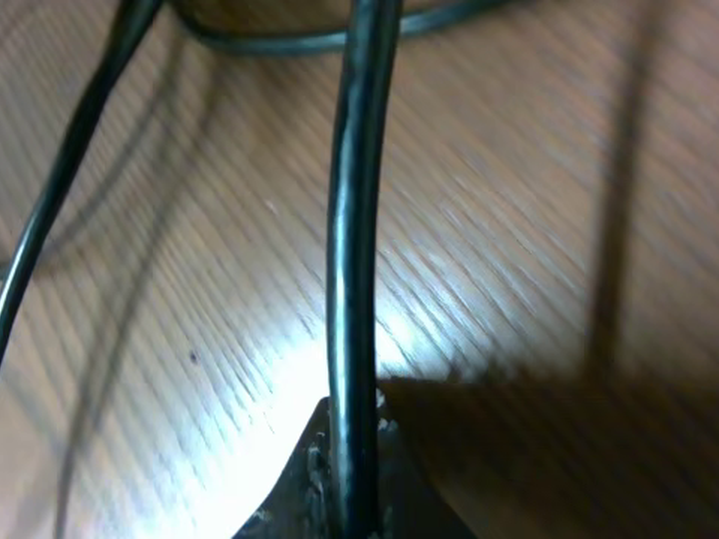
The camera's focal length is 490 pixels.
What is the depth value of pixel (77, 181)? Measure in cm.
around 13.7 cm
Looking at this photo, what's the depth of pixel (202, 505)? Measure in cm.
around 11.4 cm
Find the real distance, not the image one, between pixel (202, 505) and pixel (126, 138). Measure in cm.
around 9.7 cm
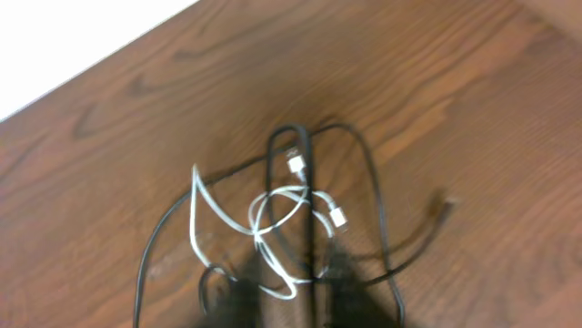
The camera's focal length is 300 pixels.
What is the depth value of pixel (206, 261)? Measure in cm.
around 30.8 cm
Looking at this photo, what's the depth of pixel (494, 286)? Measure in cm.
around 26.4 cm
Find the real distance, not the image one, between pixel (45, 237) and pixel (541, 311). Measure in cm.
around 51.6 cm
